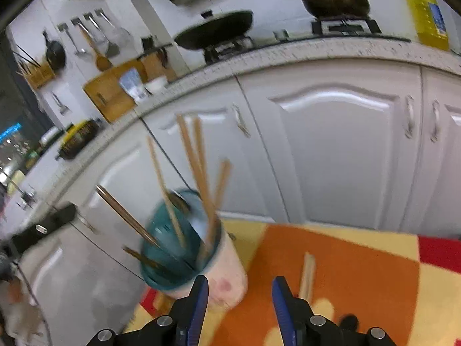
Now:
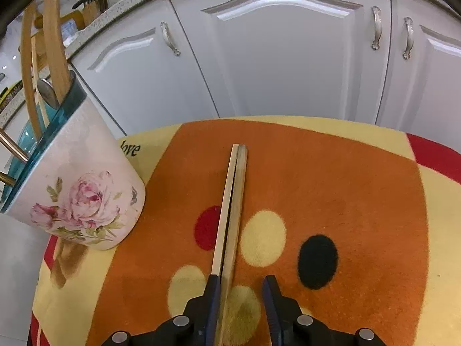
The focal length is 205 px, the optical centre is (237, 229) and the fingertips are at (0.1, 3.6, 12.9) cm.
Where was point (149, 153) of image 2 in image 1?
[245, 246]
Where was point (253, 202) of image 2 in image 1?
[317, 293]
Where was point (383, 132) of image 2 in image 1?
[401, 239]
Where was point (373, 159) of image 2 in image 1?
[390, 264]
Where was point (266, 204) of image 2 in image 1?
[324, 294]
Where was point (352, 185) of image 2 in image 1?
[374, 283]
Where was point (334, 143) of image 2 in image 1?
[368, 252]
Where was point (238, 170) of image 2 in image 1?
[310, 273]
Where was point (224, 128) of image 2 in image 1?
[299, 236]
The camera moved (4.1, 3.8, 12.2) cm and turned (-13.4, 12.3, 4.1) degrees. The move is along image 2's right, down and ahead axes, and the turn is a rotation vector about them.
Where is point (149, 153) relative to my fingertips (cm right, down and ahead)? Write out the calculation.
Same point in image 1: (245, 246)
Lens distortion: too large to triangulate
Depth by eye ≈ 21.6 cm
Right of the camera ≈ -10.5 cm
Down from the camera ≈ -9.1 cm
Offset = (right, down, depth) − fingertips = (-10.5, -9.1, 21.6) − (0.1, 3.6, 12.9) = (-10.6, -12.7, 8.7) cm
If I closed now, would that point be between the fingertips? no
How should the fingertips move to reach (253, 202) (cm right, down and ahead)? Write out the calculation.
Same point in image 1: (317, 293)
Lens distortion: too large to triangulate
Depth by eye ≈ 15.3 cm
Right of the camera = (x − centre x) × depth / focal length = (253 − 237) × 15.3 / 205 = 1.2 cm
Down from the camera = (y − centre y) × depth / focal length = (202 − 229) × 15.3 / 205 = -2.0 cm
Offset = (right, down, depth) − fingertips = (1.2, -2.0, 15.3) − (0.1, 3.6, 12.9) = (1.1, -5.6, 2.4) cm
If I closed now, would that point be between the fingertips? no
